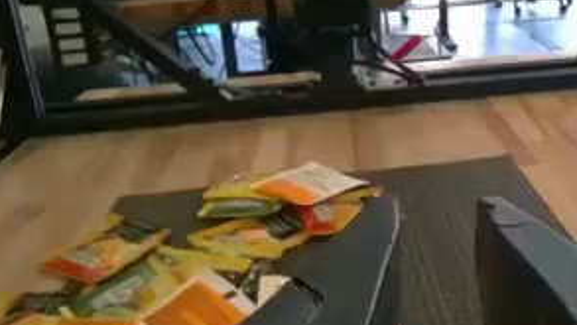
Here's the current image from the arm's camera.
[request] Depth reading at the point at <339, 136>?
[reply] It's roughly 67.8 cm from the lens.
[request] How far does the point at <160, 87> lie from the point of view of this shot?
[reply] Depth: 85.6 cm.
[request] Say which is more distant from the camera: the point at <201, 199> or the point at <253, 127>.
[reply] The point at <253, 127>, by depth.
[request] At what distance from the camera does the point at <65, 136> appear?
[reply] I'd say 78.1 cm.
[request] I'm wondering how far the point at <245, 245> is from the point at <160, 87>.
[reply] roughly 43.0 cm
[request] Is the point at <245, 245> nearer than 30 cm to the camera or not? Write 1 for yes and 0 for no.
[reply] 0
[request] Estimate how far from the lens the point at <424, 237> is.
[reply] It's roughly 46.9 cm from the lens.
[request] What is the true 3D distance from the point at <201, 199> to the point at <339, 136>?
[reply] Around 17.6 cm.
